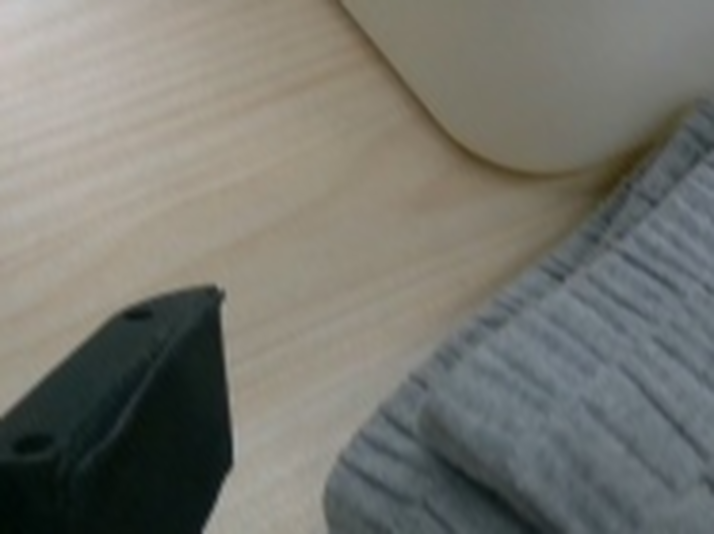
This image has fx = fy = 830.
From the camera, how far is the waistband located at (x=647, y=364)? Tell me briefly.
The depth is 5.6 inches.
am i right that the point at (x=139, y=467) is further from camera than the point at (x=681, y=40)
No.
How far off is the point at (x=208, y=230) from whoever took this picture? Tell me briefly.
Its depth is about 8.1 inches.
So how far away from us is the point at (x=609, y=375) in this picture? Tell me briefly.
The point at (x=609, y=375) sits about 5.5 inches away.
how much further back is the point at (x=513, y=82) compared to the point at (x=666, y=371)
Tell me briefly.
1.7 inches farther.
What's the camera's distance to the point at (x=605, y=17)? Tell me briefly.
About 6.4 inches from the camera.
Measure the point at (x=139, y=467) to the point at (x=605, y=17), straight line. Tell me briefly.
The distance is about 5.1 inches.
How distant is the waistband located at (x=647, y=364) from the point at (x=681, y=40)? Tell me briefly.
3.0 inches or so.
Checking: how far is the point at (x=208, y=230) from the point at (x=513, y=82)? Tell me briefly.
Just about 3.2 inches.
